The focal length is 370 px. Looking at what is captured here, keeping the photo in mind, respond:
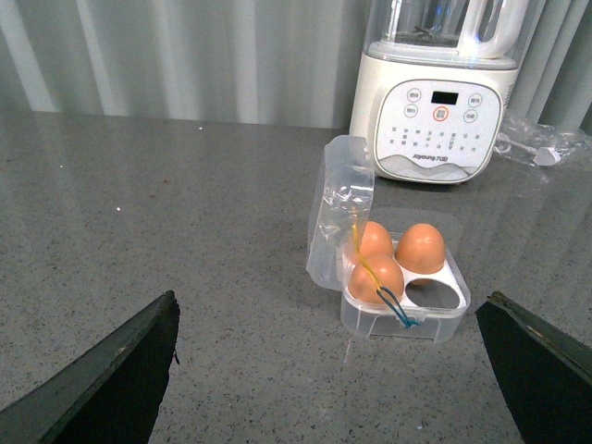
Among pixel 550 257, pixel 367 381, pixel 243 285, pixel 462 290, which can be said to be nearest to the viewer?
pixel 367 381

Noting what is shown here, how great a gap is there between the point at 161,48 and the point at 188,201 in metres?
0.390

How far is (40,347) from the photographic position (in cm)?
27.3

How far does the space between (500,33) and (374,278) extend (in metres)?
0.380

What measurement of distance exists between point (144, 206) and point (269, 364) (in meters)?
0.279

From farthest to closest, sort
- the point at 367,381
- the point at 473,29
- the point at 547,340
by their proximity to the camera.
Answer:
the point at 473,29, the point at 367,381, the point at 547,340

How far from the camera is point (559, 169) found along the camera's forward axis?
0.627 meters

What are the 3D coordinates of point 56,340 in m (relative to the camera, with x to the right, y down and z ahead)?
(-0.182, 0.086, 0.278)

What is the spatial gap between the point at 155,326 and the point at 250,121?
2.353 ft

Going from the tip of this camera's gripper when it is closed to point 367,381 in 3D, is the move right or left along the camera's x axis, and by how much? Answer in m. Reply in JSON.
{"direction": "right", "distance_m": 0.042}

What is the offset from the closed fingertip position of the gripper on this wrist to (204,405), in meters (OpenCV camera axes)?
(-0.068, 0.095, 0.139)

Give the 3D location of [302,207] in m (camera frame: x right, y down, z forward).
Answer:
(0.009, -0.025, 0.471)

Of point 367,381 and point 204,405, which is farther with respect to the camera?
point 367,381

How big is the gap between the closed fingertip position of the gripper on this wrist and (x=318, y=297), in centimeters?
23.4

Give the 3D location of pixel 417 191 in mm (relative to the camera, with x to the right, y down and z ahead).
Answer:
(175, -53, 530)

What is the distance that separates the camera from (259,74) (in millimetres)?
709

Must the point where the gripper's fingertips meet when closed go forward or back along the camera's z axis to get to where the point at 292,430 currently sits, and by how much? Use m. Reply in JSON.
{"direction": "forward", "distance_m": 0.128}

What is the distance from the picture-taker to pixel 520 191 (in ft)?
1.795

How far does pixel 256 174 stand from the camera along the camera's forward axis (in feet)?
1.807

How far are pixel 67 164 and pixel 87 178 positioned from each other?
70 millimetres

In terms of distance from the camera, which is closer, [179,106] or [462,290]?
[462,290]

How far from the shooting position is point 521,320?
85mm

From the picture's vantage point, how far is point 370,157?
0.516m

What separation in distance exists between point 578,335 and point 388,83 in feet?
1.108

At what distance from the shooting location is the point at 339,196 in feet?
0.770

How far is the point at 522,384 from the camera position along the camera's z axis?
8.4 centimetres

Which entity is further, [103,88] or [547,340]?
[103,88]
